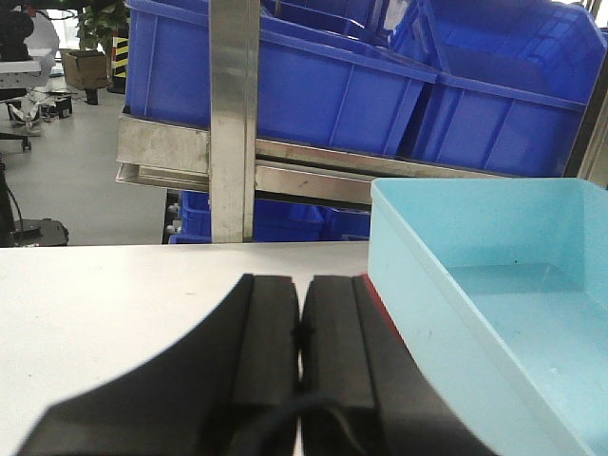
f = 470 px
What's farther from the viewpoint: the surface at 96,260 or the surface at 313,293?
the surface at 96,260

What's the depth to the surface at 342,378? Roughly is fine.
around 7 cm

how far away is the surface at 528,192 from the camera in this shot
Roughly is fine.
around 57 cm

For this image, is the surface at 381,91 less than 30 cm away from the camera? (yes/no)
no

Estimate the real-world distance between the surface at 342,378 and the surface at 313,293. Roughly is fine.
around 3 cm

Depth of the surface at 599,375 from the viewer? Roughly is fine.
around 43 cm

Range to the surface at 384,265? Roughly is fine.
around 46 cm

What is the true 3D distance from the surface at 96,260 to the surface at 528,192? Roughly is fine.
around 55 cm

